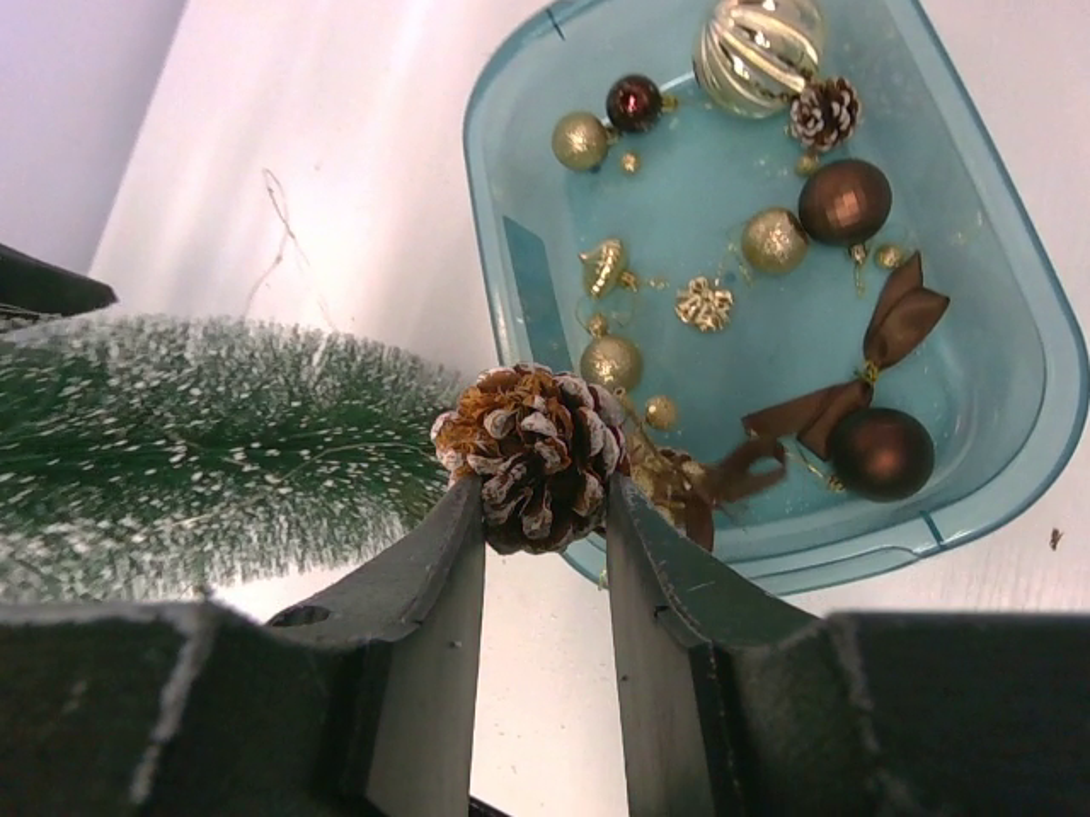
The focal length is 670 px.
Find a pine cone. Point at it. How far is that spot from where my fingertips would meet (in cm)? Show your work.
Where the fingertips would meet: at (547, 487), depth: about 14.9 cm
Pine cone: at (539, 433), depth: about 13.9 cm
Forward = object depth - fingertip depth = 13.9 - 14.9 = -1.0 cm
Right of the fingertips: about -0.2 cm
Down from the fingertips: about -1.3 cm
Total distance = sqrt(forward^2 + right^2 + down^2) = sqrt((-1.0)^2 + (-0.2)^2 + (-1.3)^2) = 1.7 cm
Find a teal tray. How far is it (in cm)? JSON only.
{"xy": [993, 383], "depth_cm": 33.7}
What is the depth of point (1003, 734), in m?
0.03
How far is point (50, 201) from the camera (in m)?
0.71
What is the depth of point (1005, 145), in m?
0.36
